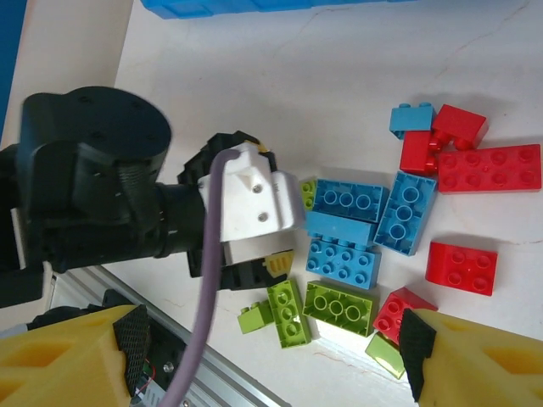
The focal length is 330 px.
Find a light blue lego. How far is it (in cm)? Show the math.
Position in the image: (413, 192)
Edge pixels: (393, 249), (419, 177)
Span in the image = √((419 − 393)² + (249 − 177)²) = 77 px
Real span ≈ 6.3 cm
Depth = focal length × real span / span in the image = 330 × 6.3 / 77 = 27.0 cm
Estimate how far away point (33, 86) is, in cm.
57.8
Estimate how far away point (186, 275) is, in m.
0.447
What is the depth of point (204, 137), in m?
0.449
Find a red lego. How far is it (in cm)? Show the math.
Position in the image: (502, 169)
Edge pixels: (488, 148), (490, 190)
Span in the image = √((490 − 488)² + (190 − 148)²) = 42 px
Real span ≈ 3.1 cm
Depth = focal length × real span / span in the image = 330 × 3.1 / 42 = 24.4 cm
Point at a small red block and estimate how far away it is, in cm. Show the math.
Position in the image: (467, 269)
Edge pixels: (458, 287), (464, 247)
Span in the image = √((464 − 458)² + (287 − 247)²) = 40 px
Real span ≈ 3.0 cm
Depth = focal length × real span / span in the image = 330 × 3.0 / 40 = 24.8 cm
